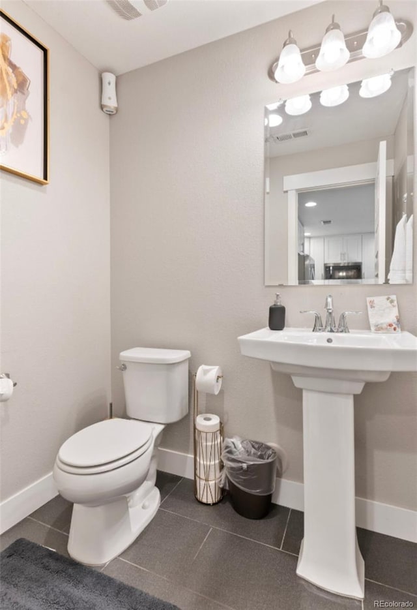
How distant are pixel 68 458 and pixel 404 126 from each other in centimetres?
197

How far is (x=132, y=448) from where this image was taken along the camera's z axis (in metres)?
1.21

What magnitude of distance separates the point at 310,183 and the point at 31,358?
5.42ft

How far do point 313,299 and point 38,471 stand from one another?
1640mm

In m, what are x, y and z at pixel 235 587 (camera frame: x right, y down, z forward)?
(0.10, 1.03, 1.08)

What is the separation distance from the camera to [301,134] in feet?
4.90

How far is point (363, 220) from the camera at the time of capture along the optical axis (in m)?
1.40

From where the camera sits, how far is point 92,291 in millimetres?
1861

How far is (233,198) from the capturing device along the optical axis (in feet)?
5.31

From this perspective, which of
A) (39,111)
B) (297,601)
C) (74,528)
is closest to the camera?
(297,601)

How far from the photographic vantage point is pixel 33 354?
1.51 meters

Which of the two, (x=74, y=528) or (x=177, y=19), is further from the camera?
(x=177, y=19)

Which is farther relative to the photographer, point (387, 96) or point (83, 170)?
point (83, 170)

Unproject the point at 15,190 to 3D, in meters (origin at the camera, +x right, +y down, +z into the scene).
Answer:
(-0.92, -0.54, 1.41)

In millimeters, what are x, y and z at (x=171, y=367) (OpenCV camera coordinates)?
(-198, 330, 1572)

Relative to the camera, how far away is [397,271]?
1.32m

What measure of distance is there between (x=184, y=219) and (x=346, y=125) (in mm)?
934

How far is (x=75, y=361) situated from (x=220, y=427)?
3.00ft

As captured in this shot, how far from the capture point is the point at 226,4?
4.75ft

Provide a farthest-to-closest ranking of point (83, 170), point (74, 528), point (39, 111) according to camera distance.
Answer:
point (83, 170)
point (39, 111)
point (74, 528)

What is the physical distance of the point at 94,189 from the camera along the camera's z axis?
1.88m

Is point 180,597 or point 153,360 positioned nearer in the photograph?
point 180,597

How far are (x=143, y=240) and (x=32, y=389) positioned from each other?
1.03 m
